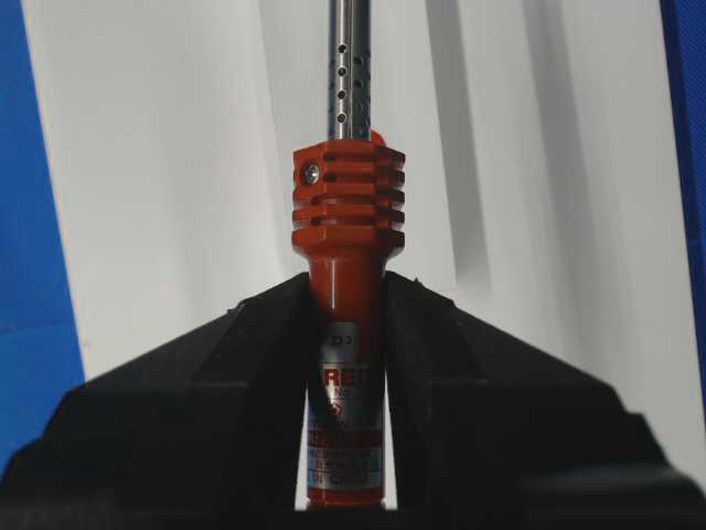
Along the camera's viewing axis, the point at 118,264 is 0.258 m out.
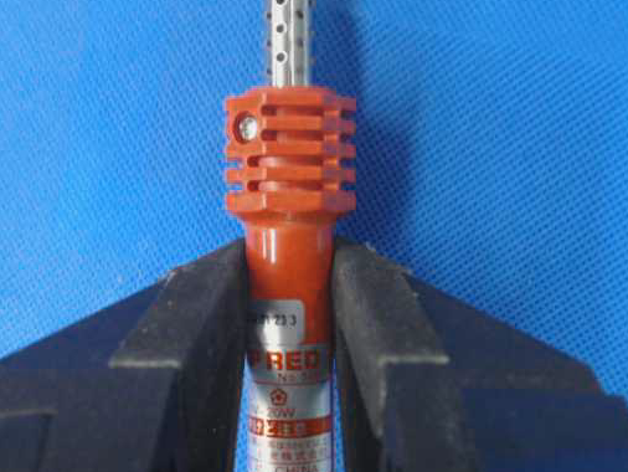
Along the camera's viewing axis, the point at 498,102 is 0.158 m out.
